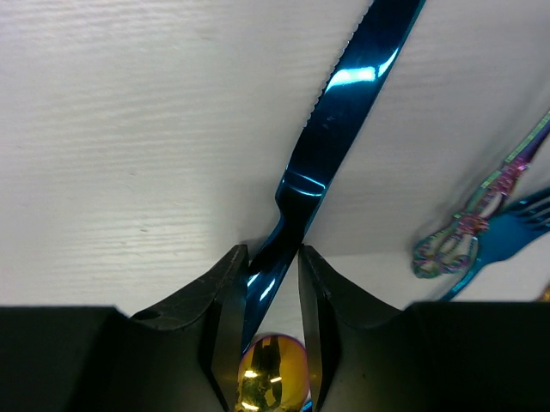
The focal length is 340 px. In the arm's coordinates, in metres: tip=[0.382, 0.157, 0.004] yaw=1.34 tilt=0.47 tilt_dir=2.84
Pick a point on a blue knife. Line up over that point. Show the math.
Blue knife: at (357, 77)
Going straight down, the gripper lands at: (272, 251)
Error right in the image ≈ 0.032 m
Error up in the image ≈ 0.071 m
Image right, in the arm's axes = (cos(yaw), sin(yaw)) = (cos(1.34), sin(1.34)) = (0.229, 0.973)
Image up, in the arm's axes = (-sin(yaw), cos(yaw)) = (-0.973, 0.229)
Move = error right × image right + error up × image up = 0.032 × (0.229, 0.973) + 0.071 × (-0.973, 0.229) = (-0.062, 0.047) m
Goal = tip + move = (0.382, 0.157) + (-0.062, 0.047) = (0.320, 0.204) m
Length of the move = √((-0.062)² + 0.047²) = 0.078 m
Lined up already (within 0.02 m)? 0.078 ≥ 0.02, so no
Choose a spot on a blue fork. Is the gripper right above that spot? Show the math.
Blue fork: at (524, 221)
Going straight down, the gripper lands at: (272, 251)
Error right in the image ≈ 0.110 m
Error up in the image ≈ 0.013 m
Image right, in the arm's axes = (cos(yaw), sin(yaw)) = (cos(1.34), sin(1.34)) = (0.229, 0.973)
Image up, in the arm's axes = (-sin(yaw), cos(yaw)) = (-0.973, 0.229)
Move = error right × image right + error up × image up = 0.110 × (0.229, 0.973) + 0.013 × (-0.973, 0.229) = (0.013, 0.110) m
Goal = tip + move = (0.382, 0.157) + (0.013, 0.110) = (0.395, 0.267) m
Length of the move = √(0.013² + 0.110²) = 0.111 m
Lined up (within 0.02 m)? 0.111 ≥ 0.02, so no
